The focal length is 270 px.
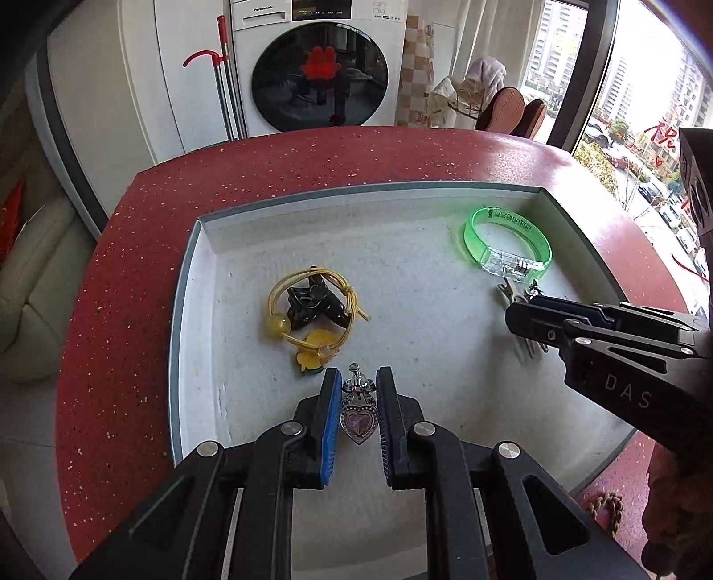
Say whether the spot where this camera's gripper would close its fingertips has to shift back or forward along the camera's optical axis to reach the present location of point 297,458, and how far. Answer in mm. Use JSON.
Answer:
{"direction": "back", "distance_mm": 62}

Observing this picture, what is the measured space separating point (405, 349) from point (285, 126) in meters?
1.052

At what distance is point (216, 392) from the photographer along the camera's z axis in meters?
0.128

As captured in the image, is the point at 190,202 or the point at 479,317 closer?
the point at 479,317

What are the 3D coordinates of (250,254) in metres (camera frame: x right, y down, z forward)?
(-0.075, -0.035, 0.177)

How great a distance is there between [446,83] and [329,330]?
93.9cm

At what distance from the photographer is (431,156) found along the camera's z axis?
275 mm

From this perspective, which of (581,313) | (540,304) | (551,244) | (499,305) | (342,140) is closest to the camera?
(581,313)

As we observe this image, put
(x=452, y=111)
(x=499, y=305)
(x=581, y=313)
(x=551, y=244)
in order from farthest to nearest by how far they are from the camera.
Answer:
(x=452, y=111)
(x=551, y=244)
(x=499, y=305)
(x=581, y=313)

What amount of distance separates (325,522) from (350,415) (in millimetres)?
56

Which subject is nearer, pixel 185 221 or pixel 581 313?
pixel 581 313

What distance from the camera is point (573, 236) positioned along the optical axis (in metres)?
0.178

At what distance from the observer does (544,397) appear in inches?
5.15

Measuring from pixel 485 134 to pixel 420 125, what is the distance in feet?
2.669

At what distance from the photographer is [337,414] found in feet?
0.316

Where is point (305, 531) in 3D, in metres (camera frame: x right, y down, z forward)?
(-0.026, 0.106, 0.095)

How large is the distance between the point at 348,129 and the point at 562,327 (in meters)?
0.330

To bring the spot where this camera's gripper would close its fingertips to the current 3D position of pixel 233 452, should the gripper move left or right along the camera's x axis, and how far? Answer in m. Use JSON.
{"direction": "left", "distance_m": 0.038}

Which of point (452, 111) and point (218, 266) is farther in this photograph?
point (452, 111)

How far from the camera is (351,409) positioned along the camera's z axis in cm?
12.0

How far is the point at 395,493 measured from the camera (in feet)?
0.351

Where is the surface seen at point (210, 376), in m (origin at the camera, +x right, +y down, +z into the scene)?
(-0.082, 0.039, 0.132)

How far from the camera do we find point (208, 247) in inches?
6.39

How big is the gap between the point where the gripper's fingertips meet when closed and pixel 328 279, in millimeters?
55

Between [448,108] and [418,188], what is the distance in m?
0.818

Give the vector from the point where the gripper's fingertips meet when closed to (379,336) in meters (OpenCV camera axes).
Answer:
(0.011, -0.018, 0.019)

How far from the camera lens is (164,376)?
134 millimetres
